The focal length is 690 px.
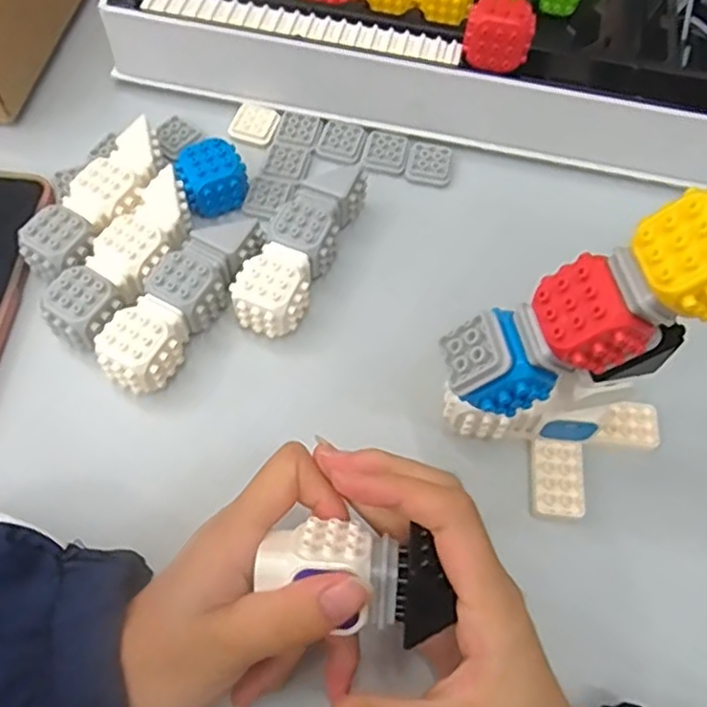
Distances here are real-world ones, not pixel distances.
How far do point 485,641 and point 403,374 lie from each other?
168 millimetres

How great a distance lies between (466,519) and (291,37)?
1.011 feet

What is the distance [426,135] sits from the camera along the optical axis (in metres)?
0.438

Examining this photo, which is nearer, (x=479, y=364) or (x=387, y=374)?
(x=479, y=364)

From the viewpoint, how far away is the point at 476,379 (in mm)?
261

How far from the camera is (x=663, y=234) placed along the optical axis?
0.228 meters

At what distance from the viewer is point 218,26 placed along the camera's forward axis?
0.417 m

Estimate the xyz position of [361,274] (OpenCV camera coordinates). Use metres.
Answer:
(0.005, -0.046, 0.403)

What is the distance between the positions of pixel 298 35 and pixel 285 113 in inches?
1.90

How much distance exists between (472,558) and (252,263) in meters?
0.195

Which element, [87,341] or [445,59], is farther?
[445,59]

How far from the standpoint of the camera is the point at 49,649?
0.844ft

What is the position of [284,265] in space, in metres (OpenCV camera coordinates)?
(-0.036, -0.046, 0.362)

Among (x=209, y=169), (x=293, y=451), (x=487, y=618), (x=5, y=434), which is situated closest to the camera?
(x=487, y=618)

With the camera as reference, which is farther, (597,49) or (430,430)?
(597,49)

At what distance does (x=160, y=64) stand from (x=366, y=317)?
0.689 feet

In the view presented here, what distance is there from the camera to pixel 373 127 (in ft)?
1.439

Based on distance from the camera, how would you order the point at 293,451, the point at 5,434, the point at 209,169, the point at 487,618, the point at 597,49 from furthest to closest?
the point at 597,49
the point at 209,169
the point at 5,434
the point at 293,451
the point at 487,618

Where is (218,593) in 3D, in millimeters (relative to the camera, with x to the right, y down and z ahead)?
(-49, 86, 247)

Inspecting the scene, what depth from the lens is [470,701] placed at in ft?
0.783

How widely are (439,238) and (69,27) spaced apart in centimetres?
30.2

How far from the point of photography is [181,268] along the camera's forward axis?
359 mm

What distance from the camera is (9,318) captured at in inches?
14.60
